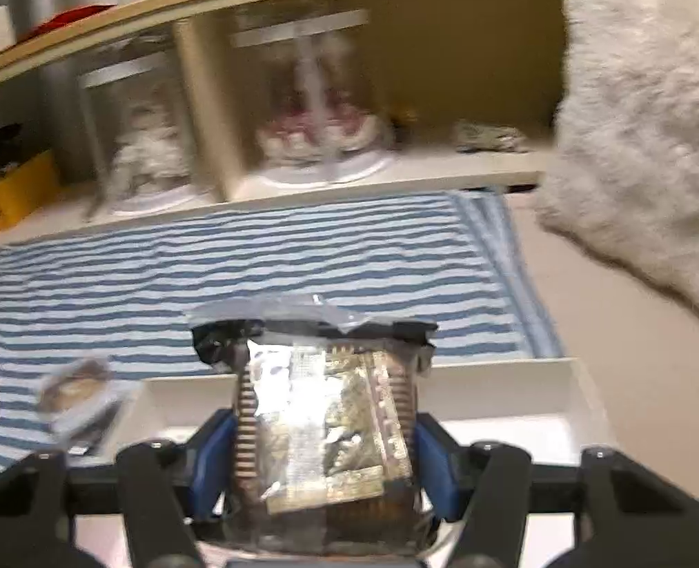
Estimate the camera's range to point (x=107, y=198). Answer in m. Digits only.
0.758
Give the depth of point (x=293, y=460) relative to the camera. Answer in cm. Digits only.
12.0
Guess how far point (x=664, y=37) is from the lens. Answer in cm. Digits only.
36.0
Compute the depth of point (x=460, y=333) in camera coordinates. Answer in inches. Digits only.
16.2
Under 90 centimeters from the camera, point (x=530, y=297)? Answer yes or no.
Yes
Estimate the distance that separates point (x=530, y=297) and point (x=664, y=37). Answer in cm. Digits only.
27.8
